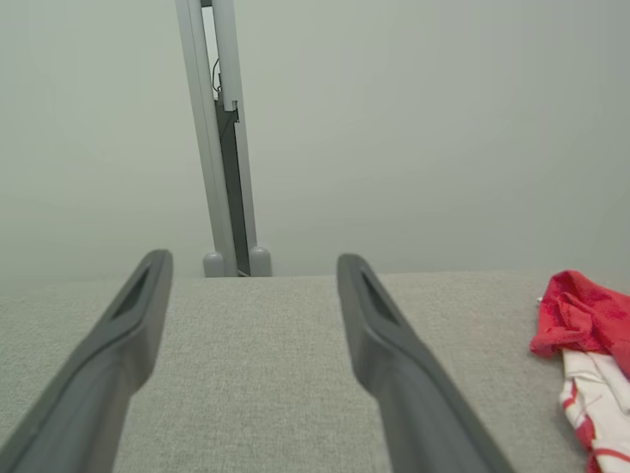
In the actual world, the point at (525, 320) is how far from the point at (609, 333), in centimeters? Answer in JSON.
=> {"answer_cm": 6.8}
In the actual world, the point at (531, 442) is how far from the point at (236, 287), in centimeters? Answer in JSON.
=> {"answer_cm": 27.4}
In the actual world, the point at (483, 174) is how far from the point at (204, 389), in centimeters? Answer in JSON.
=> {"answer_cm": 62.9}
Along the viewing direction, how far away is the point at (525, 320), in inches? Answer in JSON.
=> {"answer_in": 13.4}
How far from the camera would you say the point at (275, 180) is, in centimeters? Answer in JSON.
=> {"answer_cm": 73.4}
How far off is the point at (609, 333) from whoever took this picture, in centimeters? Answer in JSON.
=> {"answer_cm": 27.5}
